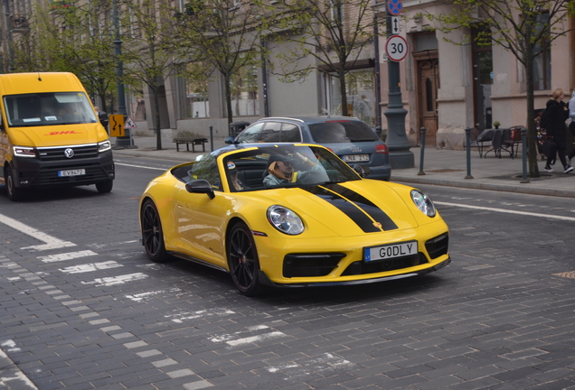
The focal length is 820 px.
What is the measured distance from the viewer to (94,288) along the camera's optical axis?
25.7ft

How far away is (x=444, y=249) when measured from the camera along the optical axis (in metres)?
7.32

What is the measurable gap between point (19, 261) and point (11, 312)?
2.58 metres

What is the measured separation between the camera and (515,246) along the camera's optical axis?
8.90 m

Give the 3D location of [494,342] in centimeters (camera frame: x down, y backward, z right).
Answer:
(96, -535, 134)

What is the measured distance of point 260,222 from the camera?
22.6ft

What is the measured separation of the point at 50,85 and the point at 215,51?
12.9 m

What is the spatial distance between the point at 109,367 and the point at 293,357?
1179mm

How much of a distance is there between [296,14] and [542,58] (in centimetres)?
682

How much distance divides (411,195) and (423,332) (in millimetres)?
2102

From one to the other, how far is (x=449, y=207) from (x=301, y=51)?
22.2 meters

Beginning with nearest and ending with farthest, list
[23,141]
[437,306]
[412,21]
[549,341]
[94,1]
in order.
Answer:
[549,341] → [437,306] → [23,141] → [412,21] → [94,1]

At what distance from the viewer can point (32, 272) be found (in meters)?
8.76

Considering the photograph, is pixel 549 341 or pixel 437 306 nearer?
pixel 549 341

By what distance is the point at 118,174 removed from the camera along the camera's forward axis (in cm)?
2192

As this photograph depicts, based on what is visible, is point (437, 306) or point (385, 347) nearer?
point (385, 347)

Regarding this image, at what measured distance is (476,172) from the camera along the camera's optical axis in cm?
1750

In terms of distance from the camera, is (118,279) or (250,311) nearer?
(250,311)

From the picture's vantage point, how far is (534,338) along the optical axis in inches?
213

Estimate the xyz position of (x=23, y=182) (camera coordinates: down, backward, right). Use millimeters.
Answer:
(-233, -15734, -5027)

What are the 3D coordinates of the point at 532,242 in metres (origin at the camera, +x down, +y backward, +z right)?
(0.53, -9.14, 2.71)

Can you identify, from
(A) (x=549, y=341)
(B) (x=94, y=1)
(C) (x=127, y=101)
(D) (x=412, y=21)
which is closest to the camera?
(A) (x=549, y=341)

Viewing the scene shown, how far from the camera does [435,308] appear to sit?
6359 millimetres
